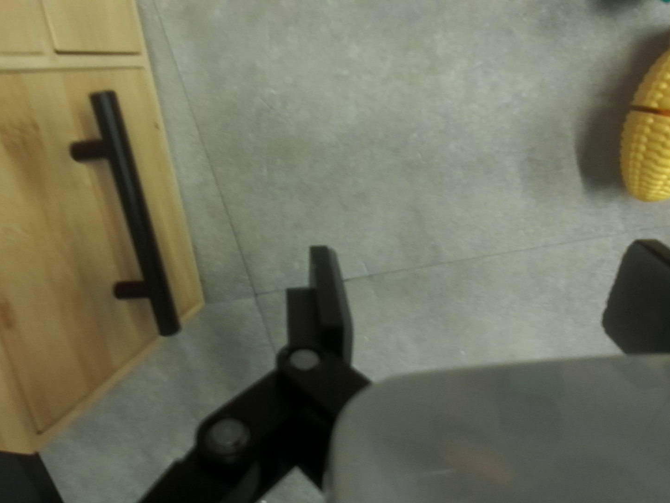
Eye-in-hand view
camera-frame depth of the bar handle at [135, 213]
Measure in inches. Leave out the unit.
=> 9
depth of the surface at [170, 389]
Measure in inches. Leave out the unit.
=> 16
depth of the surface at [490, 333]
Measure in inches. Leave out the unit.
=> 12
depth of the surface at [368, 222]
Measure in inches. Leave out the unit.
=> 12
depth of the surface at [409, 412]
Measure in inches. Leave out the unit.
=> 3
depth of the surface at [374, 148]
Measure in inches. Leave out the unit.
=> 11
